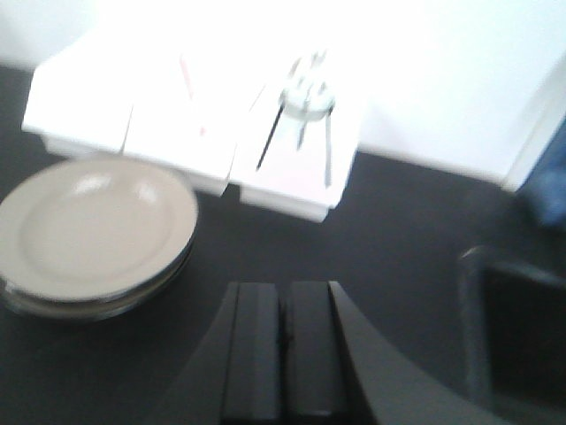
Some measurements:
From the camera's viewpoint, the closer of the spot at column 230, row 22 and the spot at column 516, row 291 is the spot at column 516, row 291.
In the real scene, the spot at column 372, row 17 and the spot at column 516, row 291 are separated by 17.0 in, point to point.
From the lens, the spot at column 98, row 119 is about 24.5 in away.
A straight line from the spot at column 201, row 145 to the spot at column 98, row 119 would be 5.8 in long.
